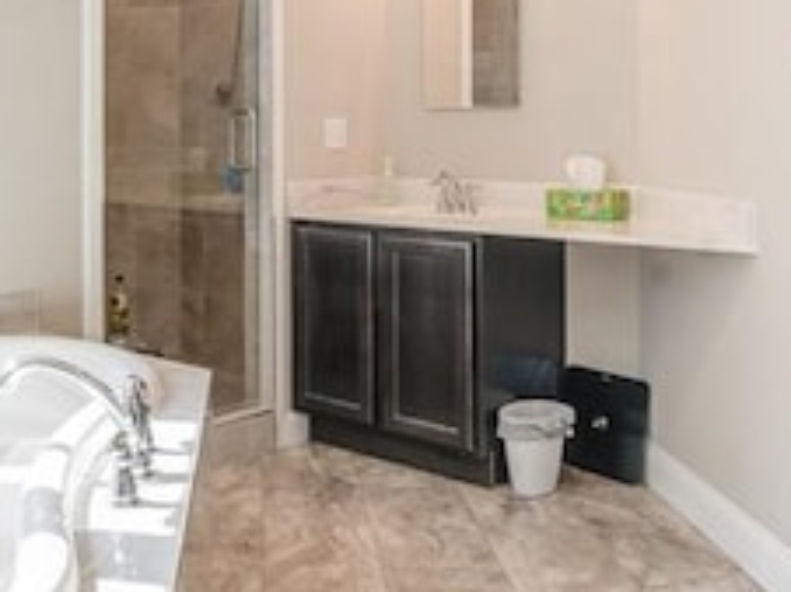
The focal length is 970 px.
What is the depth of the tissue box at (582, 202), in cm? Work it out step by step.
Opposite edges: (544, 204), (631, 204)
True span ≈ 26.8 cm
Apparent span = 631 - 544 = 87 px
Depth = focal length × true span / apparent span = 970 × 26.8 / 87 = 298.8 cm
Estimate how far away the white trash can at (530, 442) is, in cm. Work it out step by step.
Opposite edges: (534, 398), (534, 498)
True span ≈ 30.6 cm
Apparent span = 498 - 398 = 100 px
Depth = focal length × true span / apparent span = 970 × 30.6 / 100 = 296.8 cm
